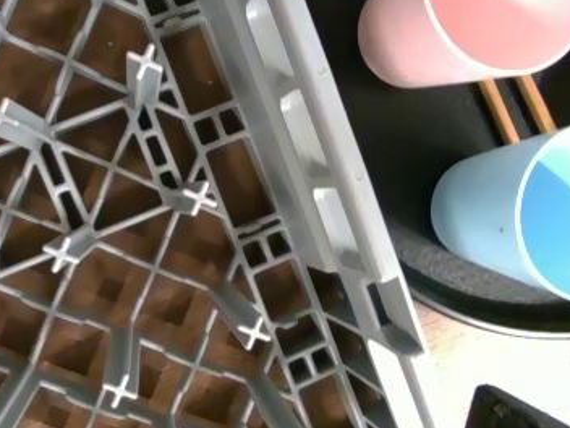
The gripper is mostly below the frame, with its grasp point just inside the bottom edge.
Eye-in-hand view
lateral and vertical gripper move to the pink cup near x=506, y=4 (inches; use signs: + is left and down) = (-5.0, -2.4)
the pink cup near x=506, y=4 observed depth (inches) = 9.0
